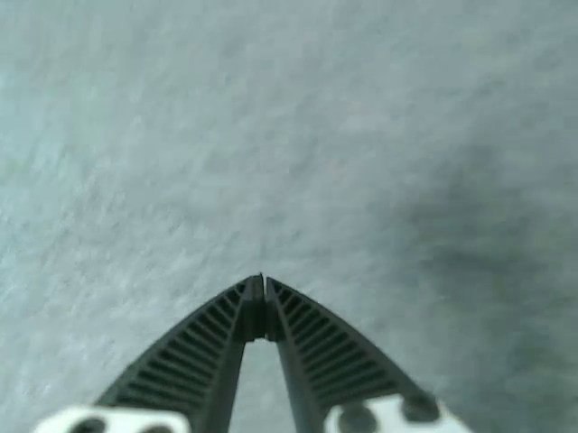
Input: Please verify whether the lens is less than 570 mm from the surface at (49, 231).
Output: yep
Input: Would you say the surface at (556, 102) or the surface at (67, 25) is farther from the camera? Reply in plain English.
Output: The surface at (67, 25).
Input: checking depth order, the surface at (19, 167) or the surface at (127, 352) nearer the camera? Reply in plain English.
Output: It looks like the surface at (127, 352) is nearer.
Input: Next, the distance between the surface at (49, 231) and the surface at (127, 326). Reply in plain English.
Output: Estimated: 106 mm.
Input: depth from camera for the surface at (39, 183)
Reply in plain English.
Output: About 344 mm from the camera.
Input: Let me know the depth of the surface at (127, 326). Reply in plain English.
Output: It's roughly 307 mm from the lens.
